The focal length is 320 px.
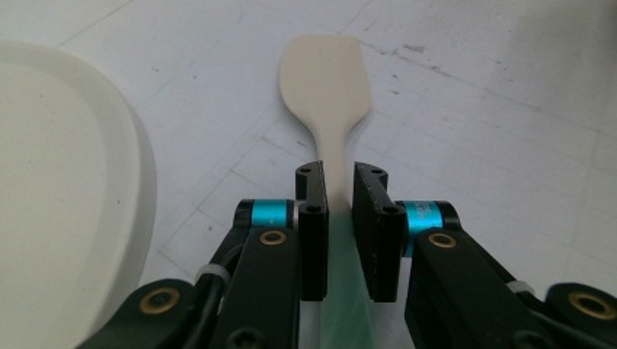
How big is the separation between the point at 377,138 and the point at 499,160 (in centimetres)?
5.0

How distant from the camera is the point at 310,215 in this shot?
75mm

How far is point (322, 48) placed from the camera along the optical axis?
164mm

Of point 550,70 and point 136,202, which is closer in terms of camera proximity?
point 136,202

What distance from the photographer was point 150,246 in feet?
0.37

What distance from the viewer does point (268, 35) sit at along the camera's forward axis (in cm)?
17.2

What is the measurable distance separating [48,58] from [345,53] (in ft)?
0.47

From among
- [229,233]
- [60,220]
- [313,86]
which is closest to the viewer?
[229,233]

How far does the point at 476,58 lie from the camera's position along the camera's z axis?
160mm

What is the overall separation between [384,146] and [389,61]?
53 mm

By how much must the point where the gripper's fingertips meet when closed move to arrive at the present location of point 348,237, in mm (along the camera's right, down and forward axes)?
(2, 12, -18)

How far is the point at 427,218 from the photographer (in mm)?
78

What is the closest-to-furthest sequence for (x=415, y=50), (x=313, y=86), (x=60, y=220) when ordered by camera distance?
(x=60, y=220), (x=313, y=86), (x=415, y=50)

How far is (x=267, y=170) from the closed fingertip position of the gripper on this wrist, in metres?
0.03

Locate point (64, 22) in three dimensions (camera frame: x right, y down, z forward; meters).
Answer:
(-0.141, -0.088, 0.181)

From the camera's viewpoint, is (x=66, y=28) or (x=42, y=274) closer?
(x=42, y=274)

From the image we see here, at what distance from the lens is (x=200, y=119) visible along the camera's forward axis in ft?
0.47

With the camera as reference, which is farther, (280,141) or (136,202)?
(280,141)

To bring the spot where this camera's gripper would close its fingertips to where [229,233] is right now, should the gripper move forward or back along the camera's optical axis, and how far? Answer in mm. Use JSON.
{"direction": "back", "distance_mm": 36}

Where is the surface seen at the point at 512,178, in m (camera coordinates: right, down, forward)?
(0.081, 0.001, 0.124)

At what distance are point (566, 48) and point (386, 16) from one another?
95 mm

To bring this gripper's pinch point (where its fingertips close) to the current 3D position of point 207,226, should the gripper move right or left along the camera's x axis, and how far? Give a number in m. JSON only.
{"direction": "left", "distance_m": 0.047}

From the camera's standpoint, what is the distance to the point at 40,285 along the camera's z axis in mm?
95

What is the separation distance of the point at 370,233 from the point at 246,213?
0.103 ft

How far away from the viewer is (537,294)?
0.10 m

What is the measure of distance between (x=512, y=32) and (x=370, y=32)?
0.08 meters

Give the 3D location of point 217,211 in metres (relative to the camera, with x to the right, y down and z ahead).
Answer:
(-0.034, 0.014, 0.119)
